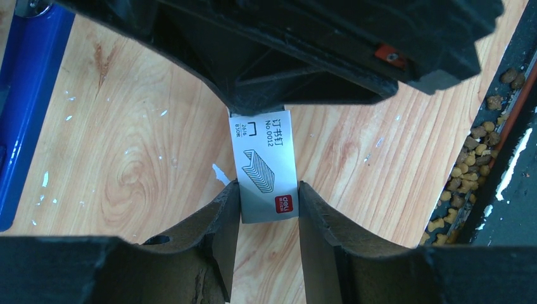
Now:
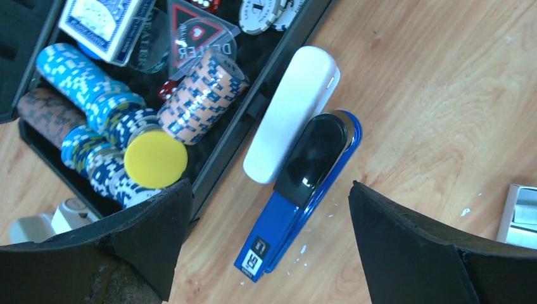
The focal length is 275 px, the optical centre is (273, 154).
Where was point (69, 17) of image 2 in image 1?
out of view
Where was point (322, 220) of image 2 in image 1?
[60, 126]
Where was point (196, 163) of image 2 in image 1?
out of view
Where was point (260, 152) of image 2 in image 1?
out of view
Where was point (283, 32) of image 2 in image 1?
out of view
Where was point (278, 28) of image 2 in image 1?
out of view
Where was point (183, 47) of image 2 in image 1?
out of view
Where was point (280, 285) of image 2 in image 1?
hidden
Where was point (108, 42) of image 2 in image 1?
out of view
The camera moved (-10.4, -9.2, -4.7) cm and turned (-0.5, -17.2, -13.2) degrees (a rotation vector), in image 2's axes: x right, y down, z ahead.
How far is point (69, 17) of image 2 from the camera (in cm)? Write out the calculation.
In image 1: out of view, so can't triangulate
Depth by eye: about 23.8 cm
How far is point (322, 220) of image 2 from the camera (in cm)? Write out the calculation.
In image 1: (60, 126)
Lens distortion: small
With the camera's turn undone = (60, 126) rotated by (0.5, 17.2, 13.2) degrees = (179, 96)
Parallax in x = 179 - 322 = -143 px
Pixels from centre = 179 - 273 = -94 px
Depth = (focal length * move right - pixels from centre * move ahead) / parallax = (275 * (-10.4) - (-94) * (-4.7)) / (-143) = (-2860 - 441.8) / (-143) = -3301.8 / (-143) = 23.1 cm
